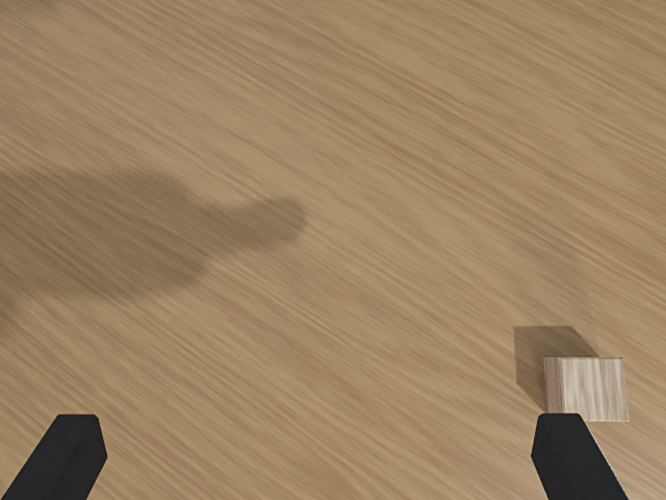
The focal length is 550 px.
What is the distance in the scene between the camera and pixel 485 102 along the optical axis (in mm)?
312

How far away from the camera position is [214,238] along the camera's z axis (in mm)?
314

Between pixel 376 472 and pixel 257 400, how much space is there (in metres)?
0.072

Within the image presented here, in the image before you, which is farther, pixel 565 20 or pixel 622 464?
pixel 565 20

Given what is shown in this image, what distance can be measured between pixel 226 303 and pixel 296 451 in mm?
87

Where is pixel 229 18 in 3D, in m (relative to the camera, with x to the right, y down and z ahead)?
(-0.064, -0.144, 0.341)

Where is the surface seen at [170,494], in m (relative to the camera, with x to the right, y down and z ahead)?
(-0.086, 0.128, 0.289)

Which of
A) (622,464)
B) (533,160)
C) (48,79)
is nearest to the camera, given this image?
(622,464)

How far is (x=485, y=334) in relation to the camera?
0.288 meters

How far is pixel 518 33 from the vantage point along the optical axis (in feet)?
1.045

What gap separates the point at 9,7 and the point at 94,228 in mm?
167

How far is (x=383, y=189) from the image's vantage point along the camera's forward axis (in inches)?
12.17

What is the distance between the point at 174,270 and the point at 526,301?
19.4cm

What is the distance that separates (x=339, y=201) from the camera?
310mm

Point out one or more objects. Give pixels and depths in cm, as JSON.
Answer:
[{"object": "block", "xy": [587, 388], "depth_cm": 25.1}]

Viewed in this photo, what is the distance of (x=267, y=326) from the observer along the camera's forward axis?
0.987ft

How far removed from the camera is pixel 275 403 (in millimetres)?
293

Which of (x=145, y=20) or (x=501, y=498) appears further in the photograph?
(x=145, y=20)
